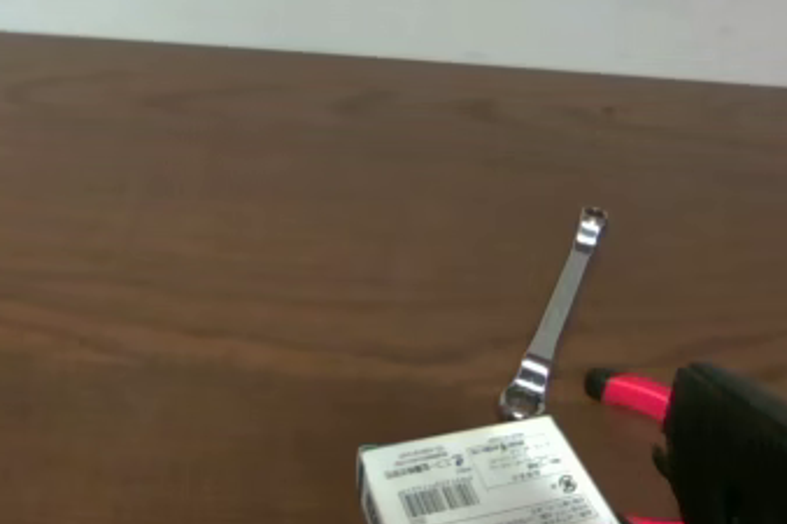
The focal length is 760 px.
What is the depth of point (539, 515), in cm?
24.7
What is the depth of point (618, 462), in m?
0.291
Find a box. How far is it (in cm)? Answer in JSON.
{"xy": [480, 501], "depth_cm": 25.0}
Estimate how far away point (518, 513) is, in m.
0.247
